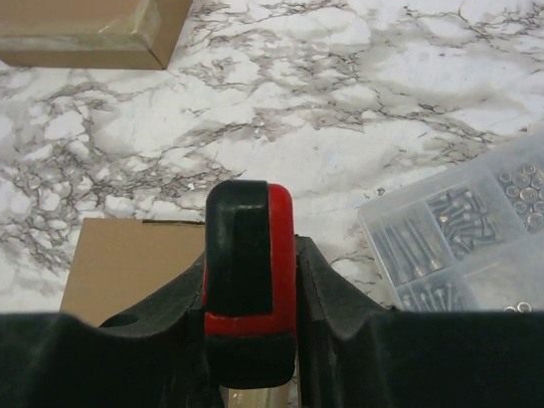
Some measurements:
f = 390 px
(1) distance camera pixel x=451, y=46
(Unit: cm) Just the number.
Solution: 36.8
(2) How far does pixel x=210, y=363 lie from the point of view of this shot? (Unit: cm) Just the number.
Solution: 8.5
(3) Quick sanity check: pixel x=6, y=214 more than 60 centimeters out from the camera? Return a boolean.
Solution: false
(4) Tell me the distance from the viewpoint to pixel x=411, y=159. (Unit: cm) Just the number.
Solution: 34.2
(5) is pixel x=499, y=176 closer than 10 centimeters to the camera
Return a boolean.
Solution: false
